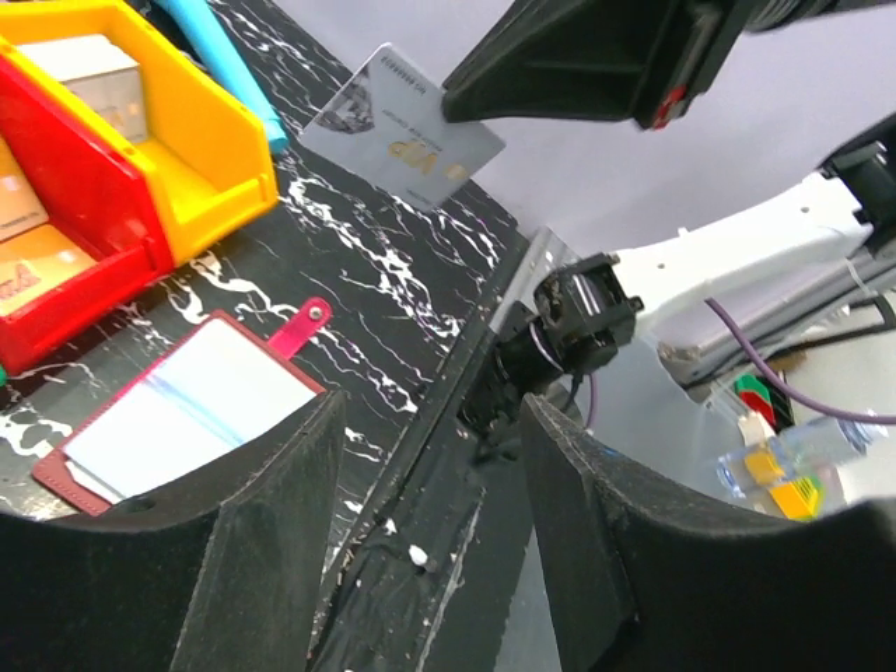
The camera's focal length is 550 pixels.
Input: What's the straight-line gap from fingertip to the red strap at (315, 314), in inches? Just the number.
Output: 11.5
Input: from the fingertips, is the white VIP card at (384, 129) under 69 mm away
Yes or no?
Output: No.
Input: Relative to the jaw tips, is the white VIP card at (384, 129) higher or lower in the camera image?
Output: Higher.
